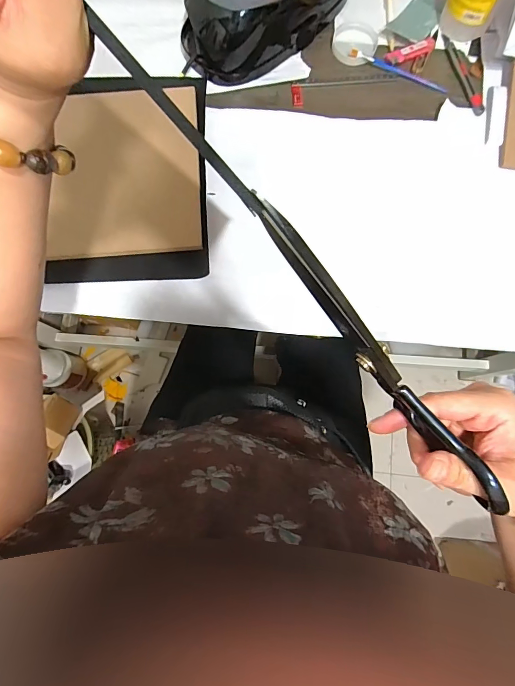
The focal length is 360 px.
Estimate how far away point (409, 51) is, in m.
0.572
